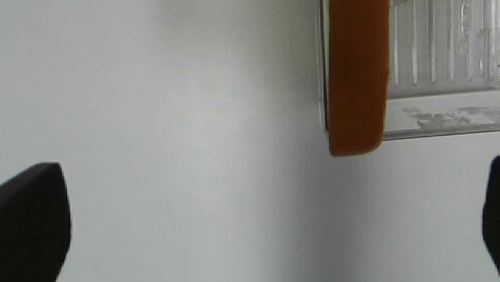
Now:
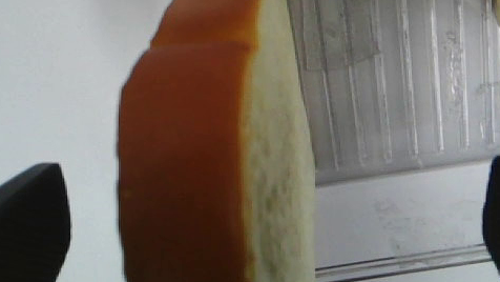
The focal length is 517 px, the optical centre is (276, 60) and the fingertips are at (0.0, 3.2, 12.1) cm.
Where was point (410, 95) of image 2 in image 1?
[432, 33]
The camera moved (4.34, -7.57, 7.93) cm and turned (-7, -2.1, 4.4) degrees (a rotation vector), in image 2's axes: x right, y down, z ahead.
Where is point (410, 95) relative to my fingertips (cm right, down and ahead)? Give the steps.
In image 1: (432, 33)
Lens distortion: small
Without the rotation = (432, 33) rotated by (7, 2.1, -4.4) degrees = (450, -45)
Shift in y = -45 - 95 = -140 px
Pixels from centre = -45 - 60 = -105 px
Depth = (focal length * move down - pixels from centre * move ahead) / shift = (517 * (-7.57) - (-105) * 7.93) / (-140) = (-3913.69 - (-832.65)) / (-140) = -3081.04 / (-140) = 22.0 cm
Right of the camera = (x - centre x) * depth / focal length = (410 - 276) * 22.0 / 517 = 5.7 cm
Down from the camera = (y - centre y) * depth / focal length = (95 - 60) * 22.0 / 517 = 1.5 cm
Offset = (right, down, depth) - fingertips = (5.7, 1.5, 22.0) - (0.0, 3.2, 12.1) = (5.7, -1.7, 9.9) cm
Would the fingertips close on that exact spot? no
